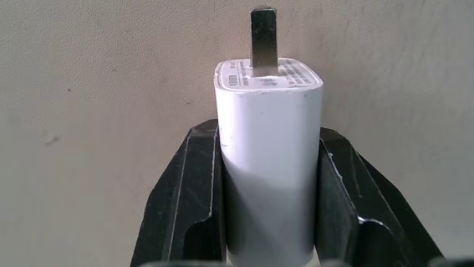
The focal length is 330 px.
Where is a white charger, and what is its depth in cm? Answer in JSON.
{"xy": [268, 94], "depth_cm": 6.7}
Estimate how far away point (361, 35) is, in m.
0.104
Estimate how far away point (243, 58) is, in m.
0.104
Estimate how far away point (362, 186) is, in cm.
6.5
